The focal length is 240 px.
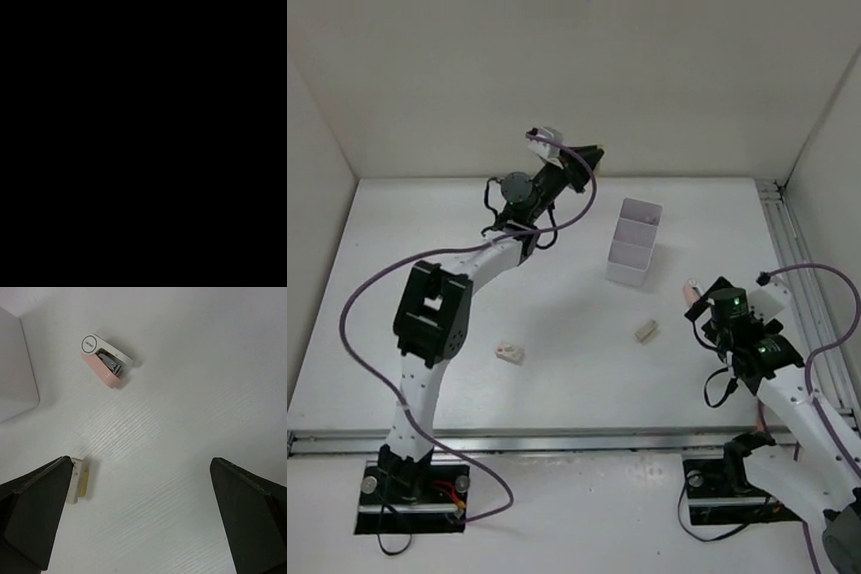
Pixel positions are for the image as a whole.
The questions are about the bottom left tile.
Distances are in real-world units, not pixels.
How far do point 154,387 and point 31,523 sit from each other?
0.209 m

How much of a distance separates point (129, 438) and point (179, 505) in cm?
9.6

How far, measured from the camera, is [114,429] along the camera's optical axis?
11.42 inches

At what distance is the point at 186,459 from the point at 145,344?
0.470 feet

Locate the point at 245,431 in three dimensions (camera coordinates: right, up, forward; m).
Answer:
(0.105, 0.000, 0.245)

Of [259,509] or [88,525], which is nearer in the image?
[259,509]

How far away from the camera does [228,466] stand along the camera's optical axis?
12.3 centimetres

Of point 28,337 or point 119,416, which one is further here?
point 28,337

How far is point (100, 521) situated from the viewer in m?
0.293

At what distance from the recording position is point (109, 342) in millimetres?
296

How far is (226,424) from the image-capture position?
0.250 meters

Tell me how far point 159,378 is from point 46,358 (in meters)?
0.167

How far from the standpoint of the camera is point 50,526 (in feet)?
0.384

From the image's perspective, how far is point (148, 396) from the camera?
0.913ft

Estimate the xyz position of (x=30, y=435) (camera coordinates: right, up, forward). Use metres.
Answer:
(-0.160, -0.006, 0.330)

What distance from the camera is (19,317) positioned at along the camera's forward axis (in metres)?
0.343

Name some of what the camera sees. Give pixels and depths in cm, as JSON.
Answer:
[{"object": "beige block", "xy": [79, 478], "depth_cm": 28.0}]

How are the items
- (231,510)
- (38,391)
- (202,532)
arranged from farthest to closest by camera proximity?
(38,391) → (202,532) → (231,510)
